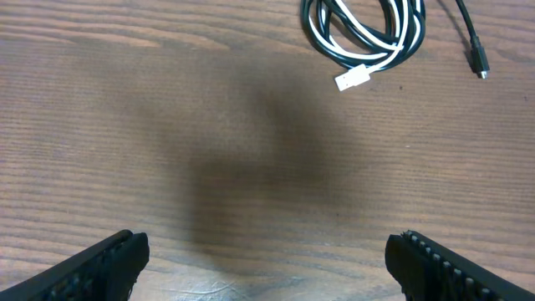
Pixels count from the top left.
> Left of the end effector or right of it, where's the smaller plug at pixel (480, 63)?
right
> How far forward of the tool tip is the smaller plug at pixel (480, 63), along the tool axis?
0.168 m
